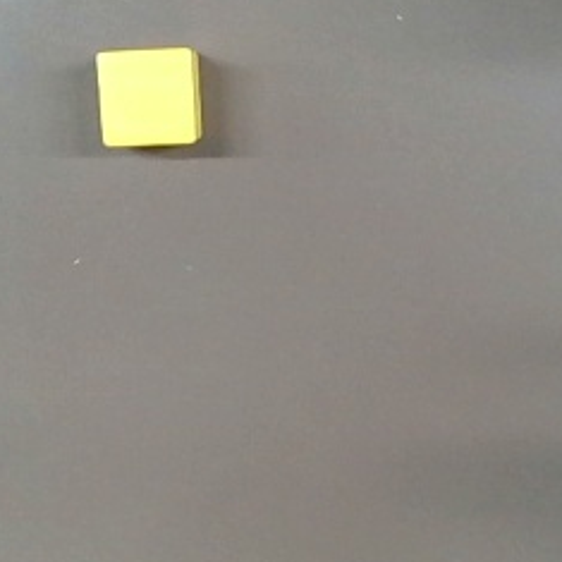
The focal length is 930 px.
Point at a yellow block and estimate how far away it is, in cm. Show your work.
Position in the image: (151, 84)
Edge pixels: (100, 100), (198, 95)
Apparent size = √((198 − 100)² + (100 − 95)²) = 98 px
Actual size ≈ 5.2 cm
Depth = focal length × actual size ÷ apparent size = 930 × 5.2 ÷ 98 = 49.3 cm
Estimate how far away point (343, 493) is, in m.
0.585
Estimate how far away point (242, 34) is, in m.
0.523
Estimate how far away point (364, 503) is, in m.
0.586
